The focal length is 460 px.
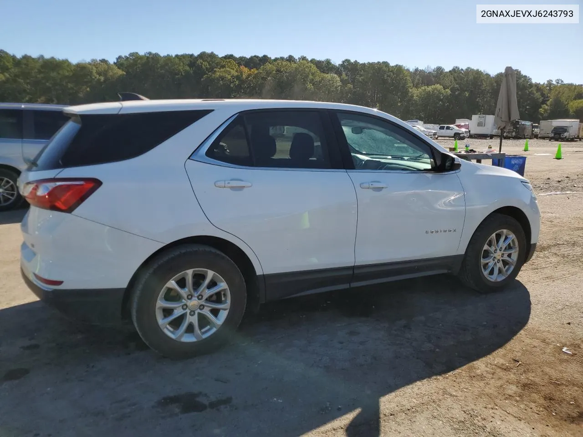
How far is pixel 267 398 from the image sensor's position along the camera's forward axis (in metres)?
2.87

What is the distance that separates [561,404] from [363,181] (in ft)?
6.65

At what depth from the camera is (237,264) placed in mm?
3506

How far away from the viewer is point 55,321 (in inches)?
154

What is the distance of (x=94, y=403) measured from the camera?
2.79 meters

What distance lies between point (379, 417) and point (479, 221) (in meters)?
2.40

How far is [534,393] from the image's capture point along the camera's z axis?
2.96 metres

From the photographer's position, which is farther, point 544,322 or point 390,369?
point 544,322

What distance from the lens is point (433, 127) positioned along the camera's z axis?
54688 mm

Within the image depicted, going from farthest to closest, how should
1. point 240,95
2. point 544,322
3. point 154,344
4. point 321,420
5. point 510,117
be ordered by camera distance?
point 240,95 > point 510,117 > point 544,322 > point 154,344 > point 321,420

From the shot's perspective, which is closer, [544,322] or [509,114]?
[544,322]

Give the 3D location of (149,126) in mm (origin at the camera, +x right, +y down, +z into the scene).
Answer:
(-989, -638, 3209)

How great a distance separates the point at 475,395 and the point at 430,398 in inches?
11.9

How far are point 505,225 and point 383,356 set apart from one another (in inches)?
81.5

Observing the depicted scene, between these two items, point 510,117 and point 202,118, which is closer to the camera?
point 202,118

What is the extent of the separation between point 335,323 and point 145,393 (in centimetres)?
168

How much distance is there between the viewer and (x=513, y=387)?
303 cm

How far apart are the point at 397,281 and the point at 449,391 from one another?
215 cm

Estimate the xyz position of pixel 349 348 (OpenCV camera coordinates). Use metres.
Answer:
(0.44, 0.99, 3.52)

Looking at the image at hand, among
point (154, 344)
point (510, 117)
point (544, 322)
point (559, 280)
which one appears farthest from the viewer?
point (510, 117)

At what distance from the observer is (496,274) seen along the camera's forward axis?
4.61 meters

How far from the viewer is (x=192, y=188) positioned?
3166mm

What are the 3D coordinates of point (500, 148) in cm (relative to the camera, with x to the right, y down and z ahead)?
(623, -210, 1377)
